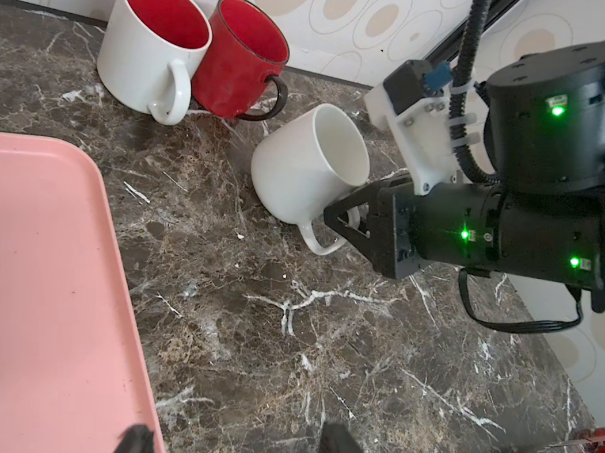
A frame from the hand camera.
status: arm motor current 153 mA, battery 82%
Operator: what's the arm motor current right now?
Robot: the arm motor current is 153 mA.
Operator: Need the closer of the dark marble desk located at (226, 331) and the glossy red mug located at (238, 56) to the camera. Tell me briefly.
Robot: Going with the dark marble desk.
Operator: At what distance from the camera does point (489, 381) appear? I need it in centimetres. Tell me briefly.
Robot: 52.9 centimetres from the camera.
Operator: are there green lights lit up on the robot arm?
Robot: yes, there are
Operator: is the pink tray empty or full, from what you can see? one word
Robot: empty
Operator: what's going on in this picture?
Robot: a black robot arm has its gripper at the handle of a white mug on a dark marble counter, with two more mugs and a pink tray nearby.
